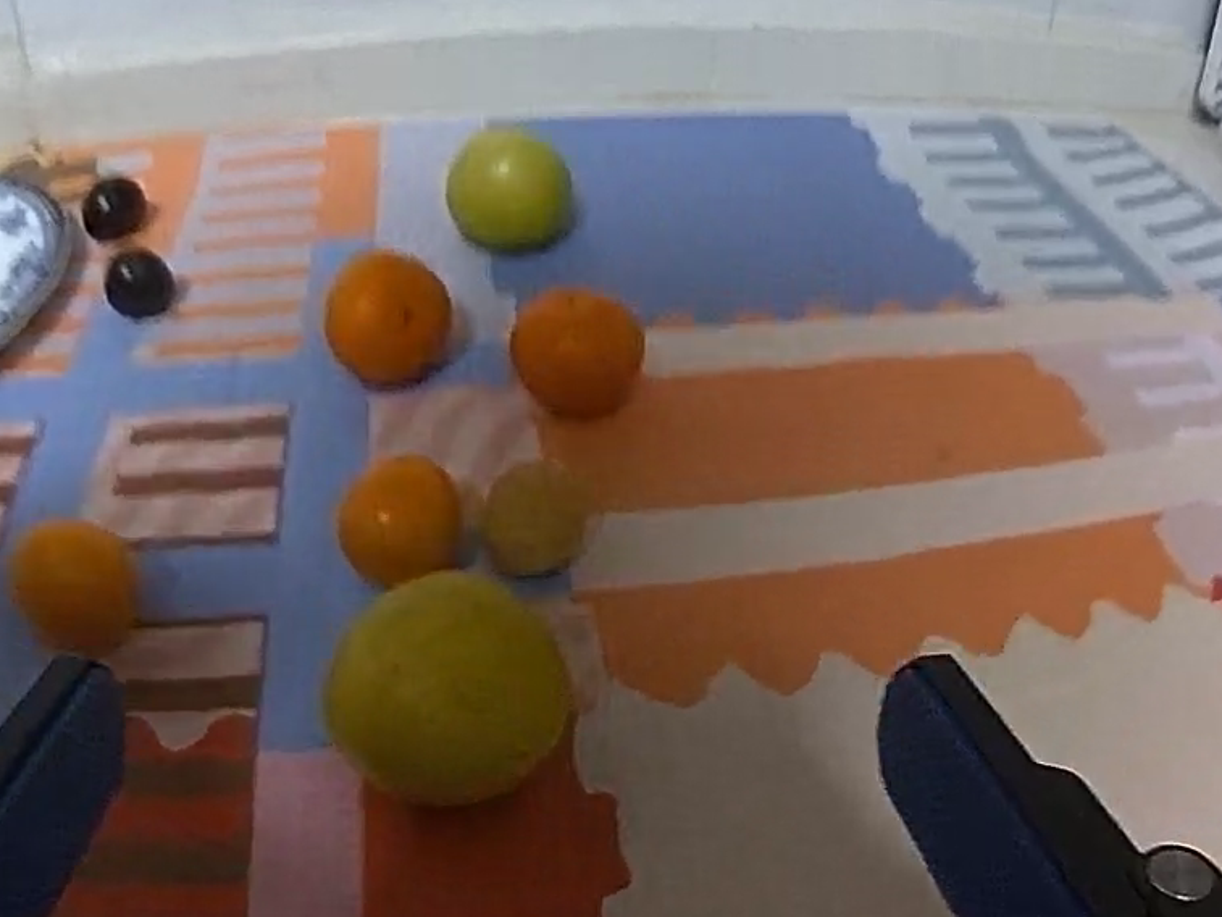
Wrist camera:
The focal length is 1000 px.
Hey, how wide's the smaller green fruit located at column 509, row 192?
Approximately 0.047 meters

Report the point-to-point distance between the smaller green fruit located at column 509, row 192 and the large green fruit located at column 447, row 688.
Approximately 0.222 meters

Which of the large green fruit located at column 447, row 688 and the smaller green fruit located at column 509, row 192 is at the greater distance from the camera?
The smaller green fruit

